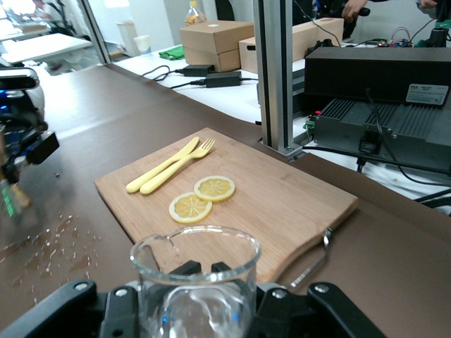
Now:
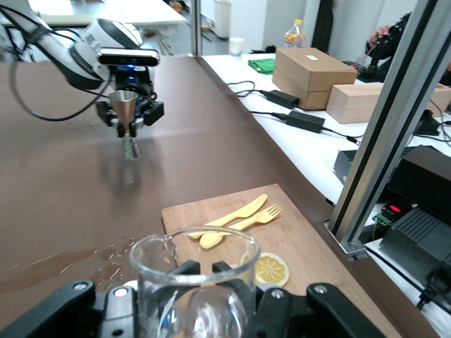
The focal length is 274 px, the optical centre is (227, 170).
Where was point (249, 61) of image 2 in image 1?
[160, 53]
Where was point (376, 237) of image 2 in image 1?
[311, 139]
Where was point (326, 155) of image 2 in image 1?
[249, 97]
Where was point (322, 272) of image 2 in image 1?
[266, 174]
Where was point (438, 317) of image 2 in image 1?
[376, 173]
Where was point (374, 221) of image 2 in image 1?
[305, 129]
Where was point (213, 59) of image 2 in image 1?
[124, 62]
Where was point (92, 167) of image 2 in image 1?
hidden
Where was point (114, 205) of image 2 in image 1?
[41, 198]
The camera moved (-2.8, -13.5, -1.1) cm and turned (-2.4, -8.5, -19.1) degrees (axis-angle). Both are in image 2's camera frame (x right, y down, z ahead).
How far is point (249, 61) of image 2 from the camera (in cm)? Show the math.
Same point in image 1: (160, 53)
Lens distortion: small
With the camera's turn undone = (160, 53) rotated by (2.4, 8.5, 19.1) degrees = (244, 32)
Disparity in y = 32 - 61 = -29 px
Pixels from centre = 32 - 170 = -138 px
Depth = (focal length · move down - pixels from centre · move ahead) / disparity = (274 · (-13.5) - (-138) · (-1.1)) / (-29) = (-3699 - 151.8) / (-29) = -3850.8 / (-29) = 132.8 cm
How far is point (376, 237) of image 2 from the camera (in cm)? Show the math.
Same point in image 1: (311, 139)
Lens distortion: small
With the camera's turn undone = (311, 139) rotated by (2.4, 8.5, 19.1) degrees = (366, 163)
Disparity in y = 163 - 237 = -74 px
Pixels from centre = 163 - 170 = -7 px
Depth = (focal length · move down - pixels from centre · move ahead) / disparity = (274 · (-13.5) - (-7) · (-1.1)) / (-74) = (-3699 - 7.7) / (-74) = -3706.7 / (-74) = 50.1 cm
